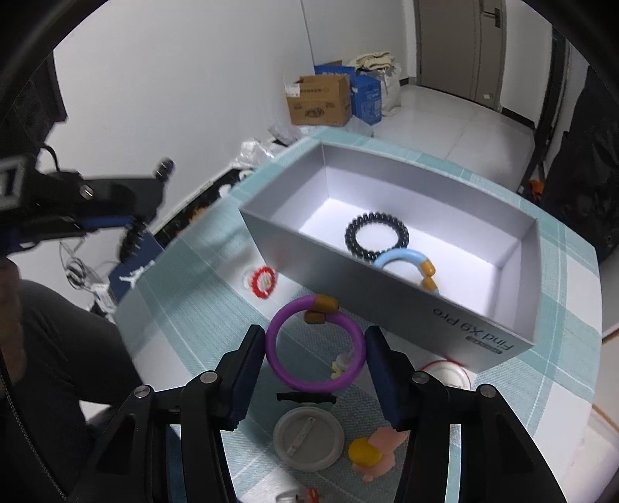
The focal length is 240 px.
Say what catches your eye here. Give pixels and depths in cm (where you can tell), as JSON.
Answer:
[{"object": "red beaded ring", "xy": [264, 281]}, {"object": "grey round badge", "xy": [308, 439], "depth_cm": 11.2}, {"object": "box", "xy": [310, 267], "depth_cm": 14.2}]

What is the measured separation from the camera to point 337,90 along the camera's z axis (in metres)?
0.771

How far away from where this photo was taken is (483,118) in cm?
119.3

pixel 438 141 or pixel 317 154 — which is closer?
pixel 317 154

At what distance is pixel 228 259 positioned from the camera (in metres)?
0.198

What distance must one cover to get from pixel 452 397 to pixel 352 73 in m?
1.251

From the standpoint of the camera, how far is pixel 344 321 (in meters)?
0.119

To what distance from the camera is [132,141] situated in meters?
0.548

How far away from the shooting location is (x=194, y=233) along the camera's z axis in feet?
0.731

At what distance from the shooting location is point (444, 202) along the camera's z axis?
0.152 meters

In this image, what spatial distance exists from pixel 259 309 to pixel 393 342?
0.096 meters

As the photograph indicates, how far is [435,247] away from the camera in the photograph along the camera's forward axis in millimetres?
175

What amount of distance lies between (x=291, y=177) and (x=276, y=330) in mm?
111

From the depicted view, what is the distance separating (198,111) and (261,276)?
0.879 m

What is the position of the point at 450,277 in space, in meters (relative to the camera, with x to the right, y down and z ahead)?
(0.101, 0.006, 0.159)

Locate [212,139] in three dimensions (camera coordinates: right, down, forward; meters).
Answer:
(-0.417, -0.524, 0.802)

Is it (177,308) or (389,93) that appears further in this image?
(389,93)

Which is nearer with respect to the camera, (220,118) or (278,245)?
(278,245)
